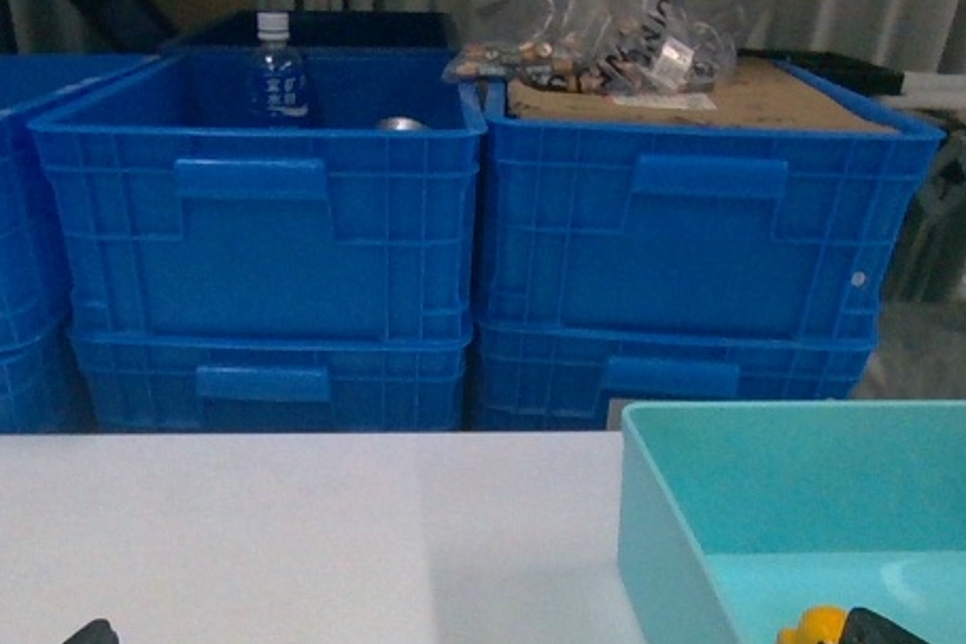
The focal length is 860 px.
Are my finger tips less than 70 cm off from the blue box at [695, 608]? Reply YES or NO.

YES.

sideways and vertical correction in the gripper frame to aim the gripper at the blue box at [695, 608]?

Right 11.1 cm, down 17.1 cm.

